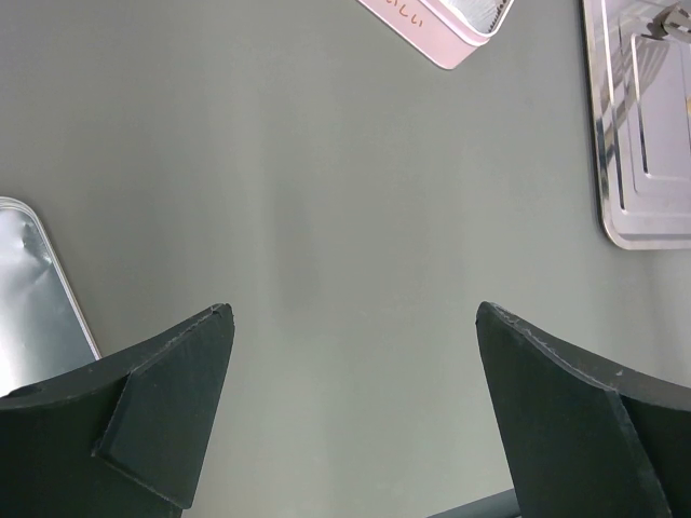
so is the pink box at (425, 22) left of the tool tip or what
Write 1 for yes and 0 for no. 0
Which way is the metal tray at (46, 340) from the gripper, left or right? left
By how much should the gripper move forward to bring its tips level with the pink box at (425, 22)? about 31.0 centimetres
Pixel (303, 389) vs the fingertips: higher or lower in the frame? lower
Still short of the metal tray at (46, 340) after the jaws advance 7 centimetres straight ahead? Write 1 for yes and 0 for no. 0
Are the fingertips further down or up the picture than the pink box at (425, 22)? down
